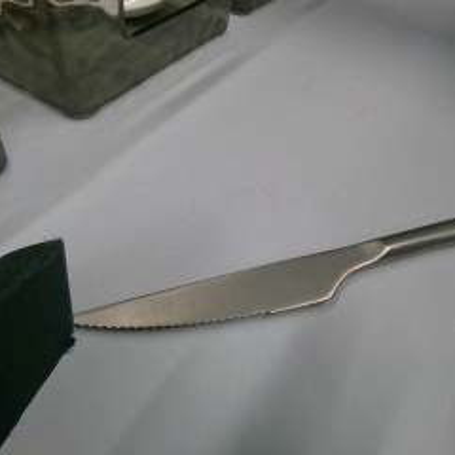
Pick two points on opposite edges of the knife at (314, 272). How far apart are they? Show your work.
Physical span ≈ 2.2 cm
Edges: (310, 255), (322, 303)
Span in pixels = √((322 − 310)² + (303 − 255)²) = 49 px
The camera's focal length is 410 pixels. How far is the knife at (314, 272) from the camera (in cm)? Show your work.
Depth = focal length × physical span / span in pixels = 410 × 2.2 / 49 = 18.4 cm
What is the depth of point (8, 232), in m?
0.163
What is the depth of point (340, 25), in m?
0.332
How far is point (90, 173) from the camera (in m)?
0.189
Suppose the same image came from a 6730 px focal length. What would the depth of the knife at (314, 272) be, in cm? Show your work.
Depth = focal length × physical span / span in pixels = 6730 × 2.2 / 49 = 302.2 cm
